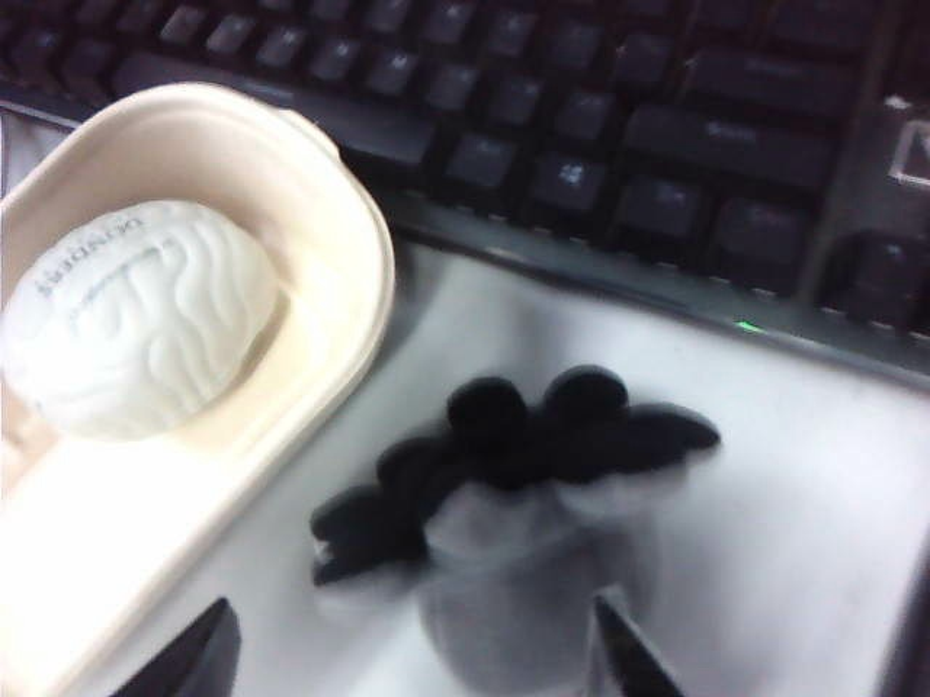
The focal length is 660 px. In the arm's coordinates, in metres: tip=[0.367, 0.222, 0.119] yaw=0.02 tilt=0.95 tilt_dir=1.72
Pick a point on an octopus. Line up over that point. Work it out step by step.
Octopus: at (510, 494)
Where the gripper would land: (455, 606)
Error right in the image ≈ 0.013 m
Error up in the image ≈ 0.017 m
Image right, in the arm's axes = (cos(yaw), sin(yaw)) = (cos(0.02), sin(0.02)) = (1.000, 0.020)
Image up, in the arm's axes = (-sin(yaw), cos(yaw)) = (-0.020, 1.000)
Move = error right * image right + error up * image up = 0.013 * (1.000, 0.020) + 0.017 * (-0.020, 1.000) = (0.013, 0.017) m
Target = tip + move = (0.367, 0.222) + (0.013, 0.017) = (0.380, 0.239) m
Distance to move = sqrt(0.013^2 + 0.017^2) = 0.021 m
Lined up already (within 0.02 m)? 0.021 >= 0.02, so no
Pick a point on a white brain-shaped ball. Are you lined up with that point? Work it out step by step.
White brain-shaped ball: at (140, 320)
Where the gripper would land: (455, 606)
Error right in the image ≈ -0.082 m
Error up in the image ≈ 0.064 m
Image right, in the arm's axes = (cos(yaw), sin(yaw)) = (cos(0.02), sin(0.02)) = (1.000, 0.020)
Image up, in the arm's axes = (-sin(yaw), cos(yaw)) = (-0.020, 1.000)
Move = error right * image right + error up * image up = -0.082 * (1.000, 0.020) + 0.064 * (-0.020, 1.000) = (-0.083, 0.062) m
Target = tip + move = (0.367, 0.222) + (-0.083, 0.062) = (0.284, 0.284) m
Distance to move = sqrt((-0.083)^2 + 0.062^2) = 0.104 m
Lined up (within 0.02 m)? 0.104 >= 0.02, so no
